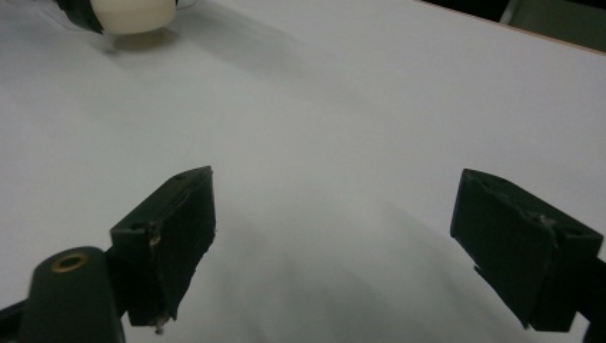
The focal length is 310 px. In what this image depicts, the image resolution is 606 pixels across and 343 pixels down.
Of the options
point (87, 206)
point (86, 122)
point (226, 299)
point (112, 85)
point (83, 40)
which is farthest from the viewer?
point (83, 40)

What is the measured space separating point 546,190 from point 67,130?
0.276 meters

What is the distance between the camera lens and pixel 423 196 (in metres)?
0.163

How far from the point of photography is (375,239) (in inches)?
5.65

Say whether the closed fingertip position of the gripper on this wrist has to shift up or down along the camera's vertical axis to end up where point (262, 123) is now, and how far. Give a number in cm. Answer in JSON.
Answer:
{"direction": "up", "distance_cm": 3.7}

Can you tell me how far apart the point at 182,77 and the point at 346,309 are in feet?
0.638

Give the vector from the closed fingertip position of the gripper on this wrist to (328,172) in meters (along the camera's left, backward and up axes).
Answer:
(-0.005, -0.059, 0.006)

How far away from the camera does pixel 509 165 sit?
0.184 m

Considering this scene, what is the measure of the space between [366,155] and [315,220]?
5.7 centimetres

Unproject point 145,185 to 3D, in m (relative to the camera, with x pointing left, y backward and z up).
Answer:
(0.080, -0.157, -0.007)

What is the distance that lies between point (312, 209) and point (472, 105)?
0.513 ft

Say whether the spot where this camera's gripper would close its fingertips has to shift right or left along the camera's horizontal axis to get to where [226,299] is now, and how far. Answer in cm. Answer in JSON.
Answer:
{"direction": "left", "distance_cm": 3.8}

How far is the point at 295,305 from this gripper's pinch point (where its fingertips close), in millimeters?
48

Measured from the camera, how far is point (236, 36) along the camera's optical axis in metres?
0.281

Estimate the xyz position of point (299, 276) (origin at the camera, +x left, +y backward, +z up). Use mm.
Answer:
(1, -129, -44)

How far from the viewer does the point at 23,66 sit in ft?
0.741

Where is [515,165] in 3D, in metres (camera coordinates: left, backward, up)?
(-0.127, -0.185, 0.004)

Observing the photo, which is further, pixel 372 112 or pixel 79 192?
pixel 372 112

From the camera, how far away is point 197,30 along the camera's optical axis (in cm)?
28.4

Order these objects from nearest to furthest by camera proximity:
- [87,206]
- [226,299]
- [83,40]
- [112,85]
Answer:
1. [226,299]
2. [87,206]
3. [112,85]
4. [83,40]

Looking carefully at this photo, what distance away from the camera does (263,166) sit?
0.562ft

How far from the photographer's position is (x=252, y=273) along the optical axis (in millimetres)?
129

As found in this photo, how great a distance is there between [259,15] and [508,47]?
0.818 feet

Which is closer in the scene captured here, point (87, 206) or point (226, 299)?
point (226, 299)

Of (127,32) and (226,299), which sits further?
(127,32)

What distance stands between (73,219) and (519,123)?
27.2cm

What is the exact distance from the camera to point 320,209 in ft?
0.503
